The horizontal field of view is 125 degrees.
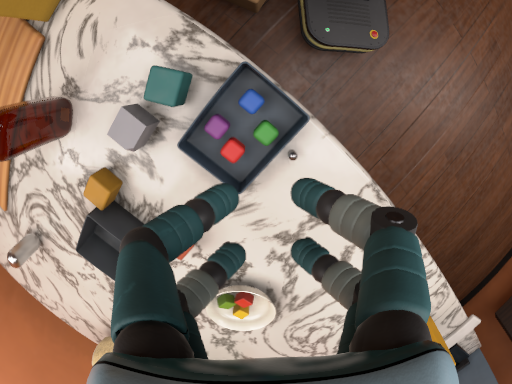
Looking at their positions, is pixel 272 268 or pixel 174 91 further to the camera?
pixel 272 268

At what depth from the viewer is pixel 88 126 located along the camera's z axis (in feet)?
1.314

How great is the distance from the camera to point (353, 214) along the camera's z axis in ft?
0.267

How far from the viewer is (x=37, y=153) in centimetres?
42.1

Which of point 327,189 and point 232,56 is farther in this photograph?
point 232,56

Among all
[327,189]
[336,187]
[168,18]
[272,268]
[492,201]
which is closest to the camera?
[327,189]

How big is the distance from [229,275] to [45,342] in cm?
152.2

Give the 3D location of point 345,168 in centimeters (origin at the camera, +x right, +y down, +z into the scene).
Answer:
(17.6, -4.6, 43.7)

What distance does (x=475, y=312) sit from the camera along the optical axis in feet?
6.114

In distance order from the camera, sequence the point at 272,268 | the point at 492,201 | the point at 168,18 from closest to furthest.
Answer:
the point at 168,18 → the point at 272,268 → the point at 492,201

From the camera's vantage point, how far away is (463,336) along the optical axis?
0.801 metres

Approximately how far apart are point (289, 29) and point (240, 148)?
3.584ft

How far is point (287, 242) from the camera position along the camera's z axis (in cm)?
51.1

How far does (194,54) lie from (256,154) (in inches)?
8.49

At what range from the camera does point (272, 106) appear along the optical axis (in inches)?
15.27

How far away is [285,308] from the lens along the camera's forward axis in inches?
24.05

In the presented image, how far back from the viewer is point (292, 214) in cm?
48.1

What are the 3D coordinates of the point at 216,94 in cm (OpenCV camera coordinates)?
(-6.1, -15.1, 33.8)

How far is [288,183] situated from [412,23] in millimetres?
1506

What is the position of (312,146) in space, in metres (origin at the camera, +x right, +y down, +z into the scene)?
(0.105, -0.084, 0.421)

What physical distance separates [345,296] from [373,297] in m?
0.053

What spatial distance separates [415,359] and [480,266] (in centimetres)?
347.6

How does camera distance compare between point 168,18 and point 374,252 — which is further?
point 168,18
